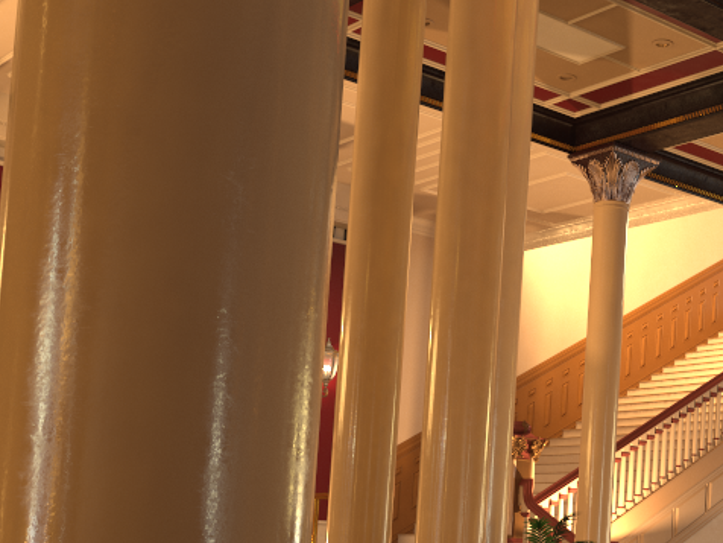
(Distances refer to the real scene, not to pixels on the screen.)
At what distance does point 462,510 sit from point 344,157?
9.53 meters

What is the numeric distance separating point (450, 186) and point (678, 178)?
784 centimetres

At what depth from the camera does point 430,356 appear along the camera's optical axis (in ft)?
22.0

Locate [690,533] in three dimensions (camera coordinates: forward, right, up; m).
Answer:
(14.91, 3.85, -3.02)

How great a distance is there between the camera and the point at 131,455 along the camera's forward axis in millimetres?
1342

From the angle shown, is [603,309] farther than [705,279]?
No

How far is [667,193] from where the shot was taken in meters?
15.7

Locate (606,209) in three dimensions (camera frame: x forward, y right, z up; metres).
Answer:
(12.96, 2.38, 0.62)

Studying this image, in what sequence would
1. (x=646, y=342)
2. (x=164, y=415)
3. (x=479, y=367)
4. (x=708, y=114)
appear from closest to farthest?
(x=164, y=415) → (x=479, y=367) → (x=708, y=114) → (x=646, y=342)

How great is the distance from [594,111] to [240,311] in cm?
1186

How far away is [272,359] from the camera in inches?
55.8

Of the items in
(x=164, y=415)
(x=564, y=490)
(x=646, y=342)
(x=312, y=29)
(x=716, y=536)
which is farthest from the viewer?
(x=646, y=342)

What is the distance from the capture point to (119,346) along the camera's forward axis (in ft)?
4.48

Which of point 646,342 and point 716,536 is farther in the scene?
point 646,342

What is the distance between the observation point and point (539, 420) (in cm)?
1877

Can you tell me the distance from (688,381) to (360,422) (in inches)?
506

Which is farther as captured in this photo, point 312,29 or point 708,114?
point 708,114

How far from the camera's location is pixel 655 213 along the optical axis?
53.7 ft

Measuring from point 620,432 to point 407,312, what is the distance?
11.1ft

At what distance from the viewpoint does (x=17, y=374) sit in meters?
1.40

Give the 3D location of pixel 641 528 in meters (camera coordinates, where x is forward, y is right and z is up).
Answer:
(14.49, 3.16, -2.87)

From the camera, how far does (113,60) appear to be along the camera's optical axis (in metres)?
1.43

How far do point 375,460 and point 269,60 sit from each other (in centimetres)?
586
